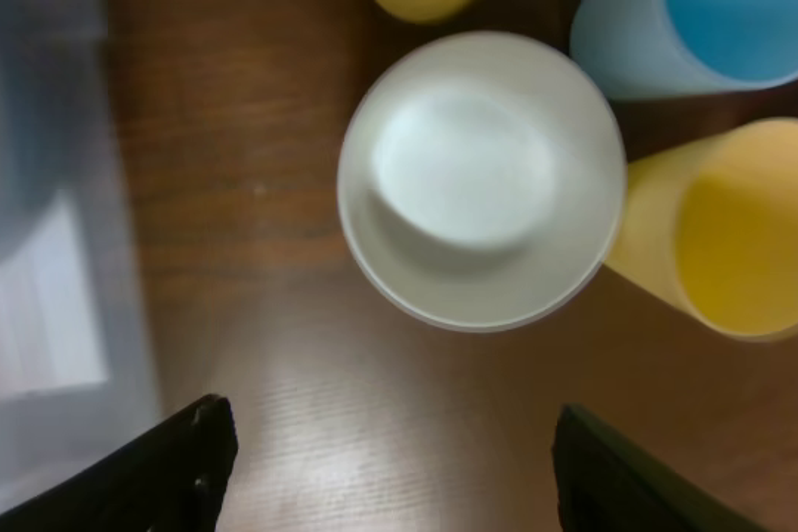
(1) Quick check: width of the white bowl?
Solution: Side to side, the width of the white bowl is about 4.6 inches.
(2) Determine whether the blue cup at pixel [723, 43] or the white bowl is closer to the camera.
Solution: Weighing the blue cup at pixel [723, 43] against the white bowl for camera distance, the nearer is the blue cup.
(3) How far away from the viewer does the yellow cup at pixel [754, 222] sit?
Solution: From the lens, the yellow cup at pixel [754, 222] is about 7.8 inches away.
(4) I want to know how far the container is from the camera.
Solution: From where the picture was taken, the container is about 8.9 inches away.
